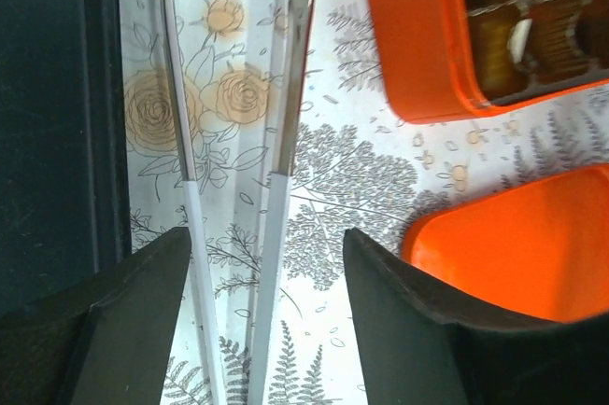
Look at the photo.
Q: Is the pixel column number of the orange lid near <531, 246> lower than that of the image's centre column?
A: no
Q: Suppose the image is mirrored top-to-bottom; is the small white tag near <519, 34> then positioned higher in it than the orange lid near <531, 246>?
A: no
Q: Treating the image as a 2D array with row 0 at the bottom, is the small white tag near <519, 34> in a lower-numbered row than the orange lid near <531, 246>?
A: no
